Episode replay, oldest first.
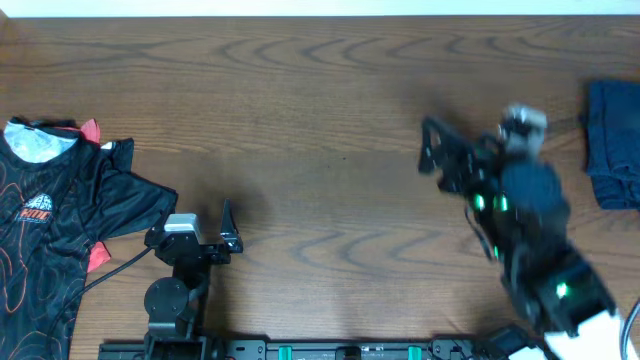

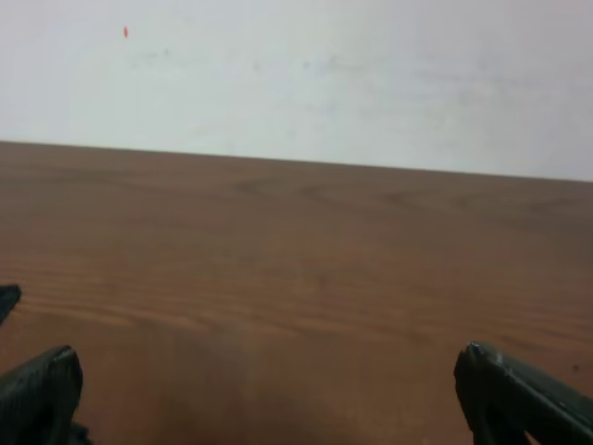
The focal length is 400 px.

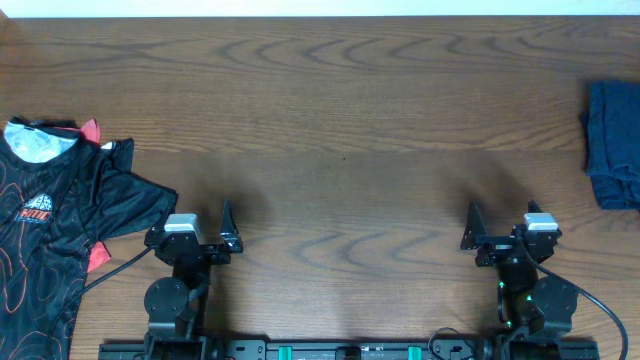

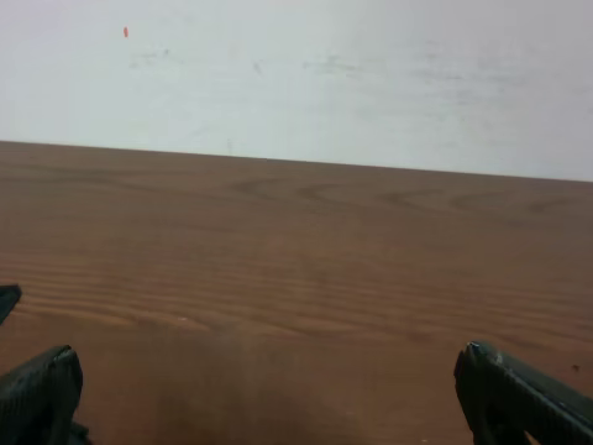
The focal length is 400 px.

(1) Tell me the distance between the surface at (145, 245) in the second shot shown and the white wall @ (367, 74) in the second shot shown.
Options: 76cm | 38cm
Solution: 38cm
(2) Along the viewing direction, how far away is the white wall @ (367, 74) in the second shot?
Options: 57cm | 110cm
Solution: 57cm
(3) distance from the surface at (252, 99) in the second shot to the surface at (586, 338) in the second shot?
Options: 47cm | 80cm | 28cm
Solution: 47cm
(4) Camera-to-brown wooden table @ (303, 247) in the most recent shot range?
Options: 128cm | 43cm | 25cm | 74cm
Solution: 43cm
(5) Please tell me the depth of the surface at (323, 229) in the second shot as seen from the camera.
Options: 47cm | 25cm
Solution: 47cm
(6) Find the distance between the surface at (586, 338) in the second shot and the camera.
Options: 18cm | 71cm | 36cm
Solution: 36cm
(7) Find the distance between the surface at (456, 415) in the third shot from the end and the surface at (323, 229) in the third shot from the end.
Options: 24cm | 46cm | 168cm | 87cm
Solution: 24cm
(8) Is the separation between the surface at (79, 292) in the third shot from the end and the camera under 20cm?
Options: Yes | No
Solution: No
